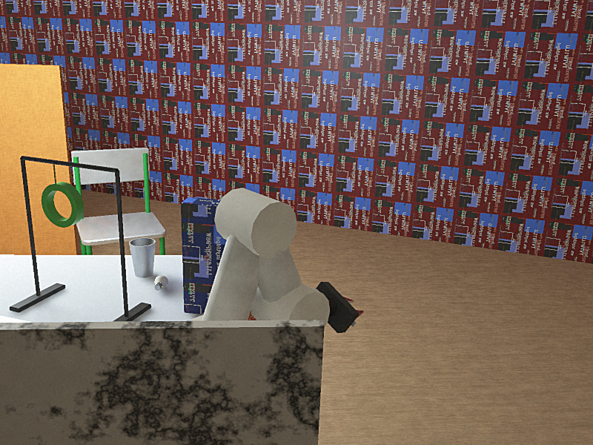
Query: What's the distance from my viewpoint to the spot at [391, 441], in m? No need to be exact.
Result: 2.3 m
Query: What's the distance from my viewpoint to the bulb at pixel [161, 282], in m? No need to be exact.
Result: 1.6 m
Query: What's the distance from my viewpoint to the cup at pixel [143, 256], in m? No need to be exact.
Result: 1.6 m
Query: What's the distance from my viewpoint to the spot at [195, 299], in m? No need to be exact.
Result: 1.4 m
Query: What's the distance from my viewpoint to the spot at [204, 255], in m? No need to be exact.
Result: 1.4 m
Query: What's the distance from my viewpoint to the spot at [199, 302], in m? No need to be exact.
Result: 1.4 m
